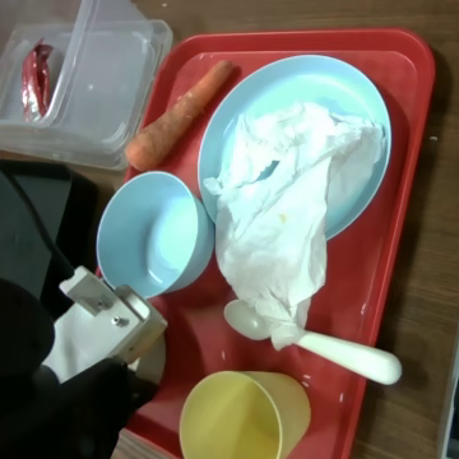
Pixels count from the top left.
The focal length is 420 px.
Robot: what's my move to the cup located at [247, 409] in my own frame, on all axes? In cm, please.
4 cm left, 20 cm down and 17 cm forward

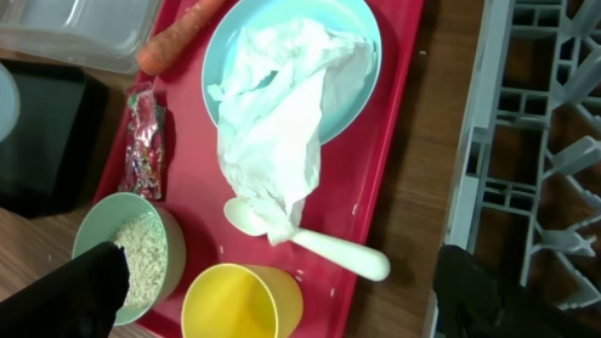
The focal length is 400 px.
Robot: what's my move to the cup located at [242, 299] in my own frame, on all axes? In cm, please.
3 cm left, 21 cm down and 17 cm forward

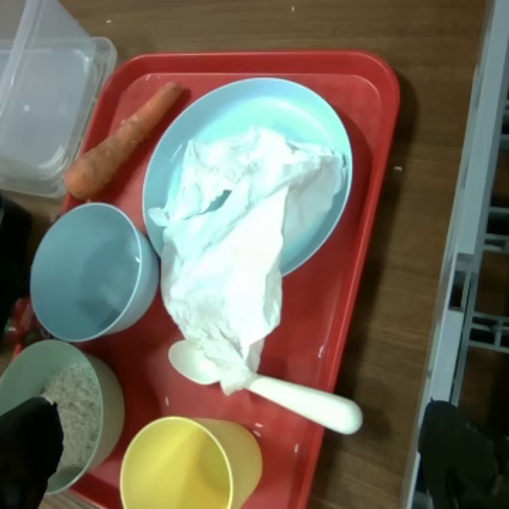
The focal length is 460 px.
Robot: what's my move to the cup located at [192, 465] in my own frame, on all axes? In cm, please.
3 cm left, 21 cm down and 17 cm forward

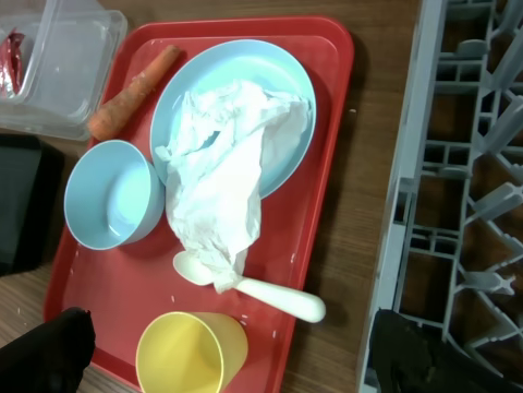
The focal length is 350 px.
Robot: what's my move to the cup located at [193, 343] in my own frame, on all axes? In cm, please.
4 cm left, 19 cm down and 17 cm forward

